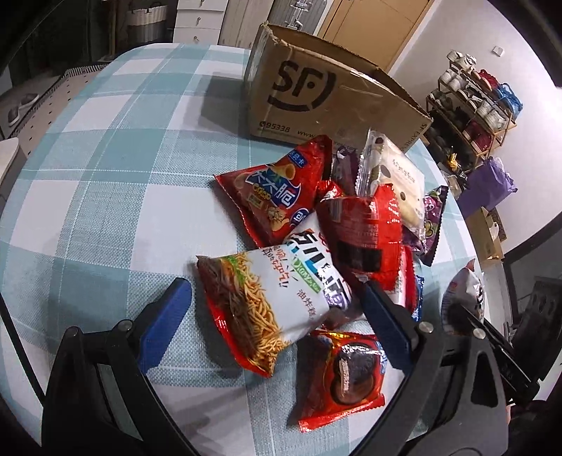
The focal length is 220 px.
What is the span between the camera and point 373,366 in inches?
4.36

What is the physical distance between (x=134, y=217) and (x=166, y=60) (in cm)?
32.5

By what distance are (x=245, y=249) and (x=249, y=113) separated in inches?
5.46

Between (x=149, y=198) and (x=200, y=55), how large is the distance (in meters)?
0.34

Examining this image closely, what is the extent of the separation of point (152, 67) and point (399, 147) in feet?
1.30

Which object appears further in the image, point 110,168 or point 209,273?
point 110,168

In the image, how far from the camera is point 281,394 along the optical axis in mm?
114

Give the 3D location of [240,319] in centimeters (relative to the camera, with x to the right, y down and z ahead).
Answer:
(-1.8, 5.1, 10.3)

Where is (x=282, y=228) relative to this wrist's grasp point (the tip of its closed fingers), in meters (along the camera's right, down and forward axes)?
(0.005, -0.029, 0.019)

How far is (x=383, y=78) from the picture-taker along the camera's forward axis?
0.864 ft

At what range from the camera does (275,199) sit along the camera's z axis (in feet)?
0.48

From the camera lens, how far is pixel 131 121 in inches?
7.06

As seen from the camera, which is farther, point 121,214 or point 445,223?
point 445,223

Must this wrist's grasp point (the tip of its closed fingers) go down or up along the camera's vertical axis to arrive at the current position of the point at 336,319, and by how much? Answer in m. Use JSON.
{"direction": "down", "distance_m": 0.024}

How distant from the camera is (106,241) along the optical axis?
12.2cm

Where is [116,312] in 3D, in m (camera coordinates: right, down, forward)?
(-0.106, 0.061, 0.105)

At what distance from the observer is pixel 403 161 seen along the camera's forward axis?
6.44 inches

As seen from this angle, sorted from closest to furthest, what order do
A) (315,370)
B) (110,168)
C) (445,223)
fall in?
(315,370) < (110,168) < (445,223)

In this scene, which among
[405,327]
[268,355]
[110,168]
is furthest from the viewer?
[110,168]

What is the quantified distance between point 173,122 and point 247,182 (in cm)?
12.1

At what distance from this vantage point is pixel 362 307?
110 mm

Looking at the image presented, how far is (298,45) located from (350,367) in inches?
14.52

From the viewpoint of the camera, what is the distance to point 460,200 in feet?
2.75

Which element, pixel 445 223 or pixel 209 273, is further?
pixel 445 223

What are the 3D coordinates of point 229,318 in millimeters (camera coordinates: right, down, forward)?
(-25, 54, 109)

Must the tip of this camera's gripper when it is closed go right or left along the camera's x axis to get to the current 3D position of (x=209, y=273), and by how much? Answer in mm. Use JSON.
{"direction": "left", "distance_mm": 39}

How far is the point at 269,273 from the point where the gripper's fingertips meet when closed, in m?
0.03
